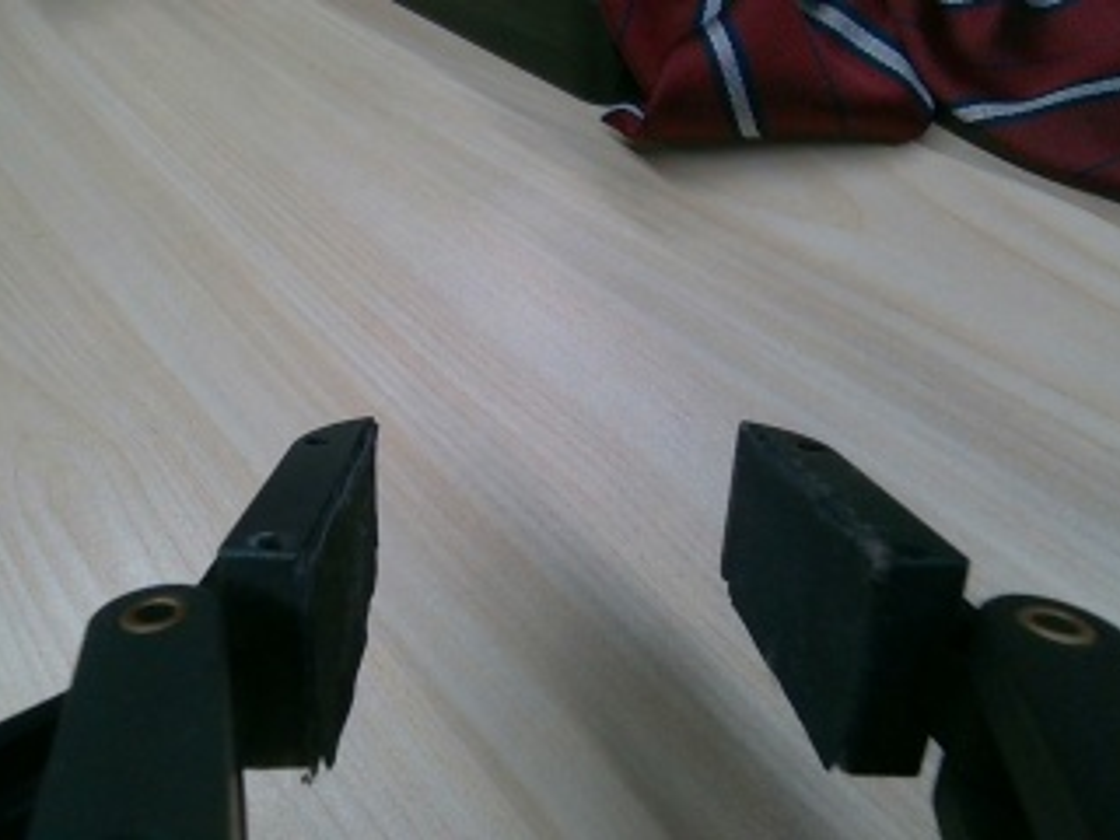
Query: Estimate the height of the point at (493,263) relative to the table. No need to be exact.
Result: approximately 0 cm
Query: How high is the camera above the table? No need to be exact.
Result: approximately 14 cm
